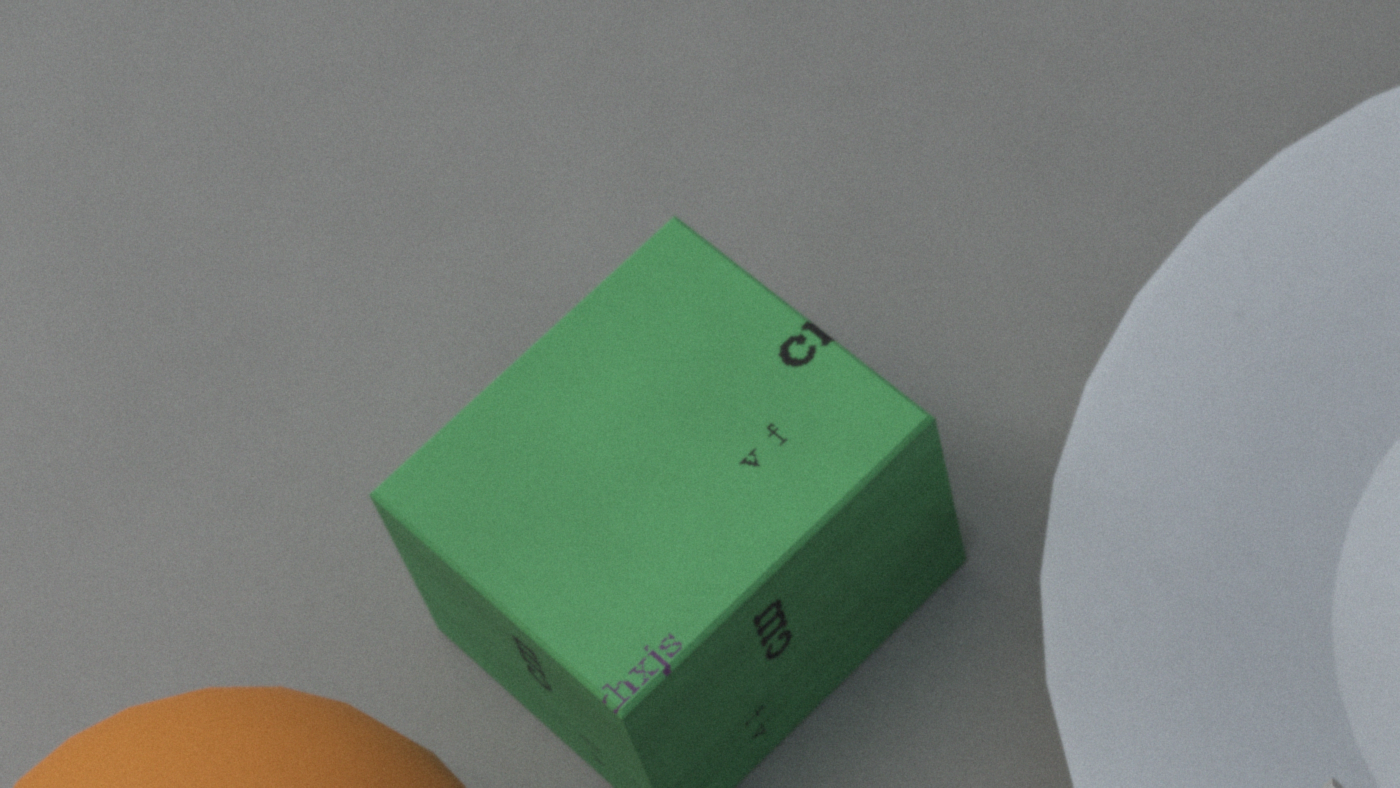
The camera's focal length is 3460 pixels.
The segment joining the surface at (851,318) and the box at pixel (677,519) has a length of 3 in.
The depth at the box at pixel (677,519) is 19 in.
The distance from the camera to the surface at (757,599) is 19 in.
The distance from the camera to the surface at (851,318) exceeds that to the surface at (594,698) by 3 in.
The estimated depth of the surface at (1238,404) from the camera is 20 in.
In camera coordinates, the surface at (773,454) has a depth of 19 in.
